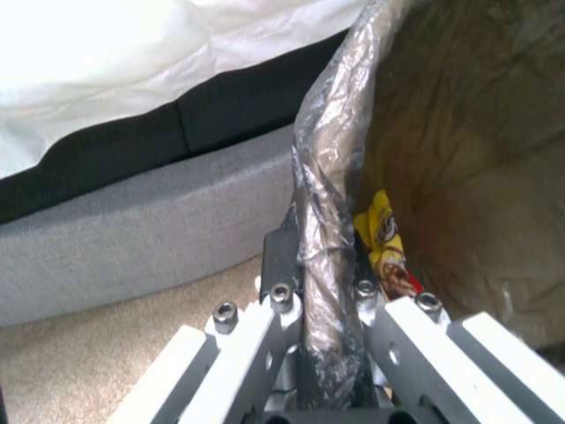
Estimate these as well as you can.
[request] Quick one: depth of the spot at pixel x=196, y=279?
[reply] 54.7 cm.
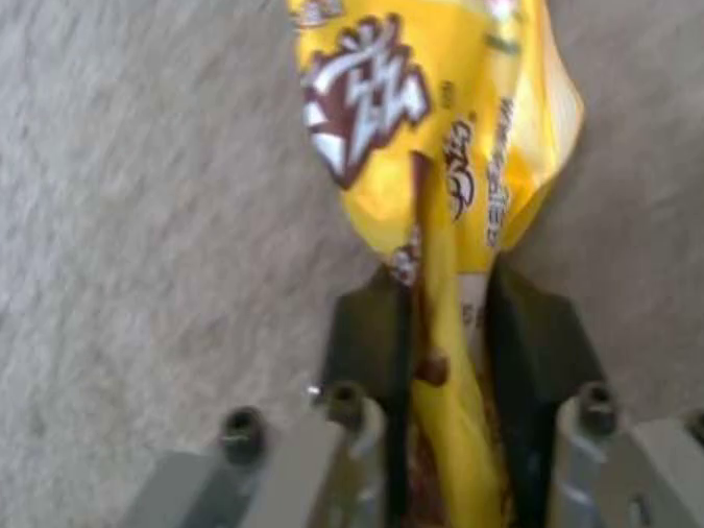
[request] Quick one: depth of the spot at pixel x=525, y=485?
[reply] 9.5 cm.
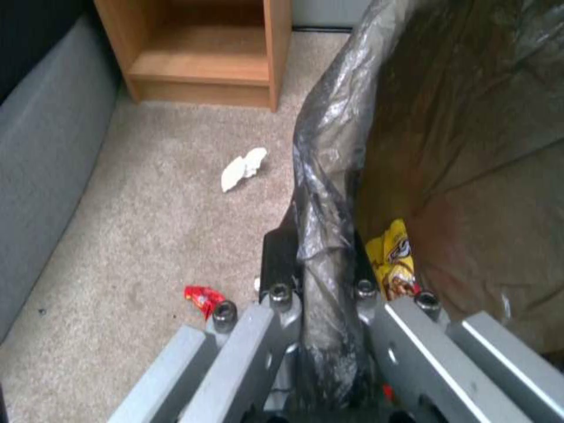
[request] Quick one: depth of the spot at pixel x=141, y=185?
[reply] 66.8 cm.
